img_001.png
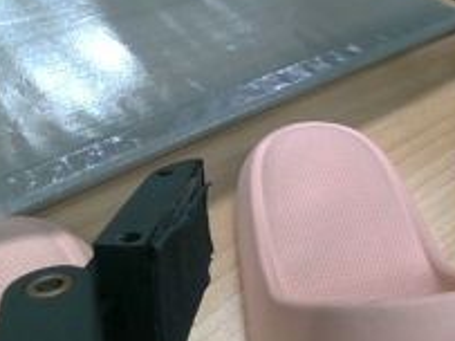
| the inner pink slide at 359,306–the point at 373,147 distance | 0.131 m |
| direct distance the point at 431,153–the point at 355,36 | 0.123 m |
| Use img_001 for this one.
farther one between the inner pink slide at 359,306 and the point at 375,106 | The point at 375,106 |
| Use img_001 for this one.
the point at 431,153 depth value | 0.292 m |
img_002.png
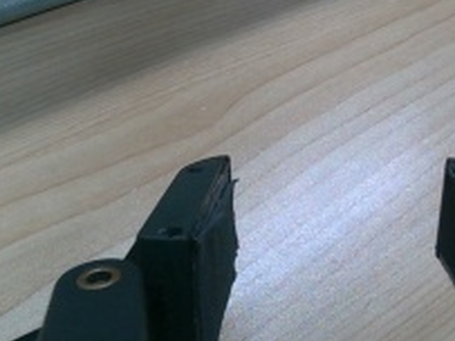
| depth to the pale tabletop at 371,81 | 0.187 m |
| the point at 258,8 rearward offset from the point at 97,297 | 0.134 m |
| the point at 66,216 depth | 0.154 m |
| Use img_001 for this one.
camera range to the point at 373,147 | 0.256 m |
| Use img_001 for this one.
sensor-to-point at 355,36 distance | 0.369 m |
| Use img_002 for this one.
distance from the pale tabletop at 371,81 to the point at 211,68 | 0.061 m |
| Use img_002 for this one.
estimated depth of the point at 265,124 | 0.175 m |
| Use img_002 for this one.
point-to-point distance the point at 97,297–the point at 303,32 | 0.156 m |
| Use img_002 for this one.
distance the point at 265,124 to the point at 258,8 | 0.060 m |
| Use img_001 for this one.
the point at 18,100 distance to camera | 0.310 m |
